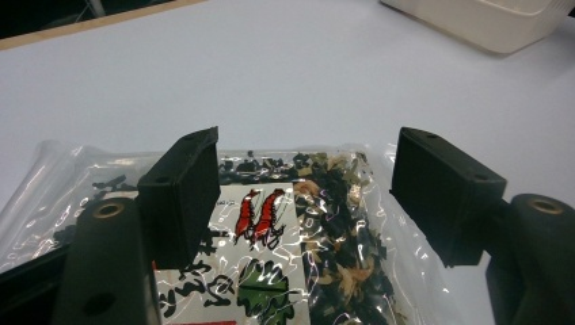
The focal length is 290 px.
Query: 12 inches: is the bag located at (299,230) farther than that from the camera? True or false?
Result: False.
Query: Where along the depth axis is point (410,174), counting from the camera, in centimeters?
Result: About 9.9 centimeters from the camera.
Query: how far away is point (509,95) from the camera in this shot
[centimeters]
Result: 30.8 centimeters from the camera.
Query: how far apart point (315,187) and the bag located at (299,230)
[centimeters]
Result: roughly 3.6 centimeters
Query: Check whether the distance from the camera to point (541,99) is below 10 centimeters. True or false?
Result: False.
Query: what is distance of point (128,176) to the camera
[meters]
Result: It's roughly 0.206 meters from the lens.
